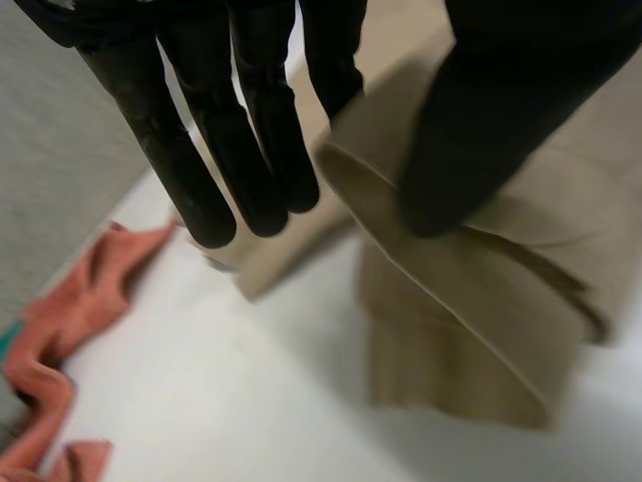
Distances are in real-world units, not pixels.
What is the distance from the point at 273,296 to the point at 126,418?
0.457 feet

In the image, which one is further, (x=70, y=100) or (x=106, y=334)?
(x=70, y=100)

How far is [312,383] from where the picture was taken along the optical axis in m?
0.210

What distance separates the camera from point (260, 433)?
0.685 feet

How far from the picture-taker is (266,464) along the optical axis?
0.195 metres

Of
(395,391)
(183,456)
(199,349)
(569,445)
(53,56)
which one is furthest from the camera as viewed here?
(53,56)

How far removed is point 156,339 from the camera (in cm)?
31.9

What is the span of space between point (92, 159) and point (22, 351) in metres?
0.355

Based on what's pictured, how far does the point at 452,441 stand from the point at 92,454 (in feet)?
0.811

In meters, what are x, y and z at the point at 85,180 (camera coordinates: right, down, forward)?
(-0.383, -0.104, 0.634)

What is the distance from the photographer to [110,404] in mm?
302

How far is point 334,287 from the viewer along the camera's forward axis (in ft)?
0.797

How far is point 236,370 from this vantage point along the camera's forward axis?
0.812ft

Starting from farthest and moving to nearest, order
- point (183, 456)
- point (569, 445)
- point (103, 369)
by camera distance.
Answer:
point (103, 369) > point (183, 456) > point (569, 445)

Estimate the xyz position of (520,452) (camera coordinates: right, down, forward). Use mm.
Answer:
(74, 78, 146)

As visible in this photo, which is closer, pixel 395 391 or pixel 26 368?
pixel 395 391

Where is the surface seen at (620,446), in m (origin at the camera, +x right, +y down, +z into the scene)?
(0.103, 0.069, 0.134)

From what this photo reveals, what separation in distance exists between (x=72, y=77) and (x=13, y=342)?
407mm

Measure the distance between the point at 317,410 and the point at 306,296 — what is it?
0.074 metres

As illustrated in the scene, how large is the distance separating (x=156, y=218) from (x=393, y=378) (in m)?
0.406

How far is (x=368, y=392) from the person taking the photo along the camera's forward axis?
0.190 metres

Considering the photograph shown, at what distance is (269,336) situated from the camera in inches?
9.80

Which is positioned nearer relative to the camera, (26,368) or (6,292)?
(26,368)
